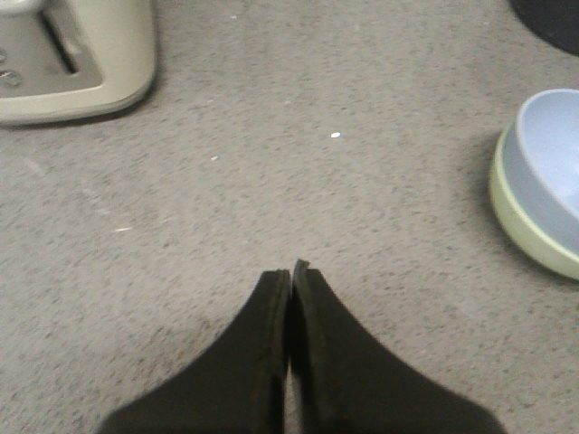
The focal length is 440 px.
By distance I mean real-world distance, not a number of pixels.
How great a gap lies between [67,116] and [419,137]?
27.8 cm

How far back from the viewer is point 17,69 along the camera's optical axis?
0.966ft

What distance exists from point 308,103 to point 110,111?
0.526ft

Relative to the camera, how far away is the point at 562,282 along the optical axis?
12.15 inches

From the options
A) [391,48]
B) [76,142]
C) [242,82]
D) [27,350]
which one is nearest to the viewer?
[27,350]

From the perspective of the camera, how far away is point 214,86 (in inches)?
15.31

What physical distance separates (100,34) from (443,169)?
26.6 cm

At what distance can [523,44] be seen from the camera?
0.431 metres

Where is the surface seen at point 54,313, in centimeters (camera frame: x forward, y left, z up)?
(28.4, 15.0, -7.4)

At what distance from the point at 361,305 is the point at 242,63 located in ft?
0.785

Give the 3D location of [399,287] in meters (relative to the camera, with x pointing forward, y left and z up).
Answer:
(0.303, -0.074, -0.062)

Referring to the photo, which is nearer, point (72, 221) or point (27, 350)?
point (27, 350)

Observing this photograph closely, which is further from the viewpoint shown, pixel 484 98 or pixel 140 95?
pixel 484 98

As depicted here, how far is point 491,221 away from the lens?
0.331 meters

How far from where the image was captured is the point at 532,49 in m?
0.428

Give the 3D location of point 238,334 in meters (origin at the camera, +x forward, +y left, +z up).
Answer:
(0.085, 0.010, -0.026)

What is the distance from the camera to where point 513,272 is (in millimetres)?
311

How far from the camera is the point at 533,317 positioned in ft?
0.970

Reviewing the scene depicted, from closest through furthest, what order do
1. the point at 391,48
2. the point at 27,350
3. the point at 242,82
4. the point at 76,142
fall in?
the point at 27,350, the point at 76,142, the point at 242,82, the point at 391,48

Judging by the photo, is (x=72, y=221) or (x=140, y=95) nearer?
(x=72, y=221)

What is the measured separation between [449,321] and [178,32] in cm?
34.2

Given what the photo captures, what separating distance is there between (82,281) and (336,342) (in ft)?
0.854

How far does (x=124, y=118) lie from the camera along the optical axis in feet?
1.202
